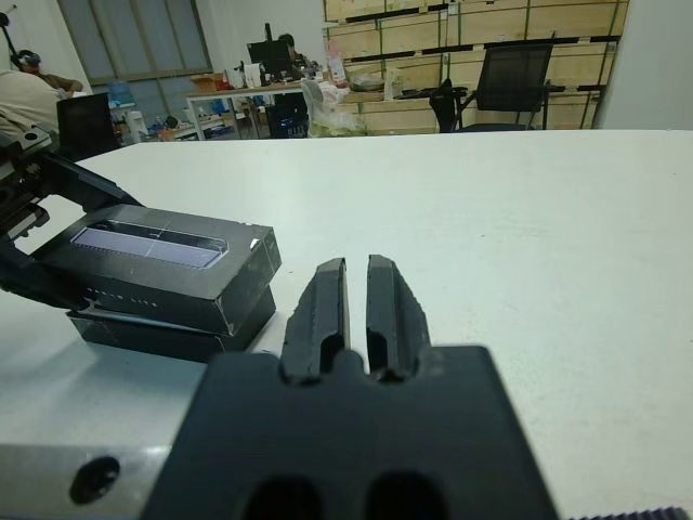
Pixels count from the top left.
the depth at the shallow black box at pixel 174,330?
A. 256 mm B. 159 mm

B.

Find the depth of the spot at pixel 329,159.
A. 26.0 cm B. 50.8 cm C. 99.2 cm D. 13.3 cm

B.

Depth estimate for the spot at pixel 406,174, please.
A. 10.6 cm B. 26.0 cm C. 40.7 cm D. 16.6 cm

C.

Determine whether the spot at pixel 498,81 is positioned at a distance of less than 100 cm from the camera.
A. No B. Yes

A.

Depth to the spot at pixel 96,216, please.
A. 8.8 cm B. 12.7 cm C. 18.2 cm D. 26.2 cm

C.

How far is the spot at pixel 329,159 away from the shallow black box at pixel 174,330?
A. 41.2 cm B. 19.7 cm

A.

